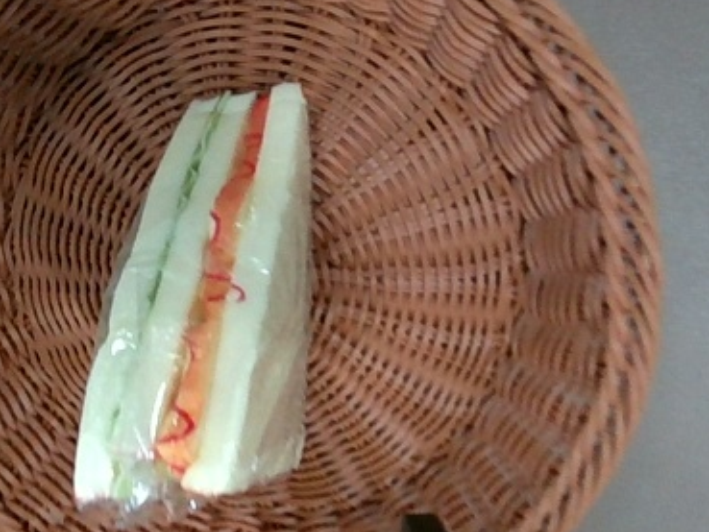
checking depth order, the spot at pixel x=129, y=338 or the spot at pixel x=360, y=179 nearer the camera?
Answer:
The spot at pixel x=129, y=338.
Find the sandwich and give the pixel.
Answer:
x=204, y=308
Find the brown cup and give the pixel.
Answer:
Brown cup not found.
How far back from the lens is the basket at x=504, y=214?
Answer:
Around 28.4 centimeters.
Distance from camera: which is greater, the spot at pixel x=206, y=219 or the spot at pixel x=410, y=310?
Answer:
The spot at pixel x=410, y=310.
